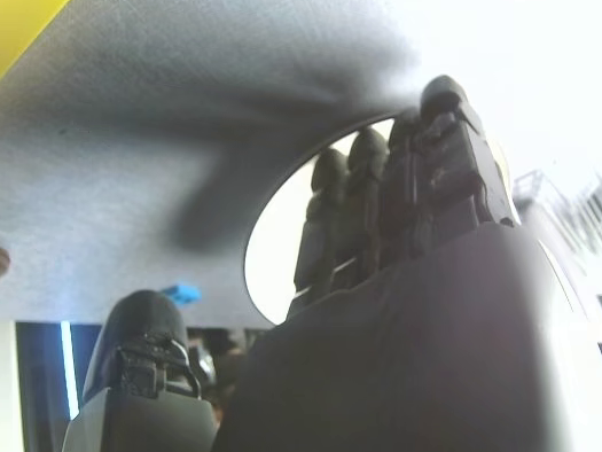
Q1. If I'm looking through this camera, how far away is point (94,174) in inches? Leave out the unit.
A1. 6.8

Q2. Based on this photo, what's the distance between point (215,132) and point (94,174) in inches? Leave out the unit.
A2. 2.2

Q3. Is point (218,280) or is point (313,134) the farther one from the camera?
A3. point (218,280)

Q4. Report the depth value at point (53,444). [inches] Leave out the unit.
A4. 19.2

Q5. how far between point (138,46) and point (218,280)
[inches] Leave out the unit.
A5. 10.8

